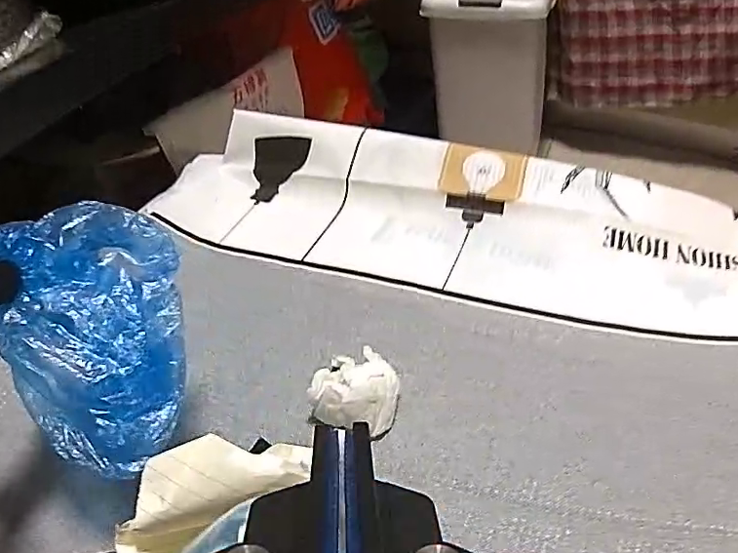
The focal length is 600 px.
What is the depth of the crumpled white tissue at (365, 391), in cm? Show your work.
Physical size ≈ 4.3 cm
Endpoints: (312, 377), (399, 400)
Size in the image = sqrt((399 - 312)^2 + (400 - 377)^2) = 90 px
Distance from the camera = focal length * physical size / size in the image = 600 * 4.3 / 90 = 28.7 cm
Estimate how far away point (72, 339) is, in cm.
22.3
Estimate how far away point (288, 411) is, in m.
0.30
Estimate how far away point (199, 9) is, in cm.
47.0
